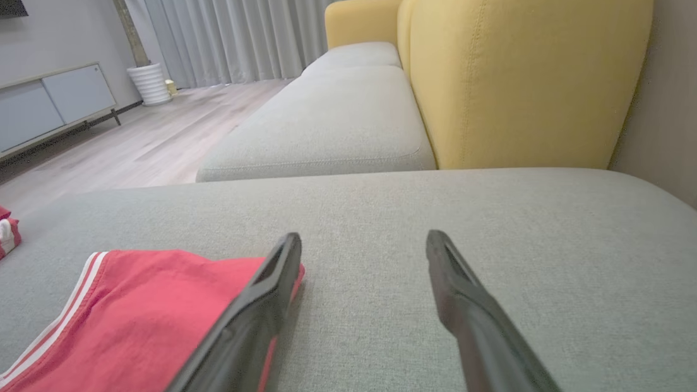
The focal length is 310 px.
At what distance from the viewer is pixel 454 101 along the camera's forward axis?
58.5cm

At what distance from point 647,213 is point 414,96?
0.939 metres

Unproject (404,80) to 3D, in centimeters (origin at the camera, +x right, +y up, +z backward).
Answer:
(23.0, 47.3, -129.9)

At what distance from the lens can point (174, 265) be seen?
286 mm

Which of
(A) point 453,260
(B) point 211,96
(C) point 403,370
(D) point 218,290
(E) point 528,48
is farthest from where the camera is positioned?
(B) point 211,96

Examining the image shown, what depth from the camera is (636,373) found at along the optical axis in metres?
0.195

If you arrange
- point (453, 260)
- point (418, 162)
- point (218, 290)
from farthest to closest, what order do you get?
point (418, 162), point (218, 290), point (453, 260)

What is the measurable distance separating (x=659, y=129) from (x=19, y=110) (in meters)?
2.962

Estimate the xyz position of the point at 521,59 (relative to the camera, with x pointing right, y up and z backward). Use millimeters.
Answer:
(276, 219, -495)

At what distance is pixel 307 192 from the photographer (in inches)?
18.20

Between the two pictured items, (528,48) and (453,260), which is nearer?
(453,260)

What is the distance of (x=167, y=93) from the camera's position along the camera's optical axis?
10.976ft

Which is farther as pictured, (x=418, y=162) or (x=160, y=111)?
(x=160, y=111)

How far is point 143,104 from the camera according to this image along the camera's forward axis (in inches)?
131.96

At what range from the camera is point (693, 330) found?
0.695ft

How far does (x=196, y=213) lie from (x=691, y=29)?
75.2 centimetres

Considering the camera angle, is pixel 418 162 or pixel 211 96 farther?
pixel 211 96

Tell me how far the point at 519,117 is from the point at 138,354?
61.0 cm

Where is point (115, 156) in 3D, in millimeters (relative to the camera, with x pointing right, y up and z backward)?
(-1465, 248, -1982)

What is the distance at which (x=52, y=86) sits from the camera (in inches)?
84.19

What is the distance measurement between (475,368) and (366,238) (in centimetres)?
27.9

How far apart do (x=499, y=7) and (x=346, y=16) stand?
251.6 centimetres

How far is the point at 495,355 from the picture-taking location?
0.208 feet
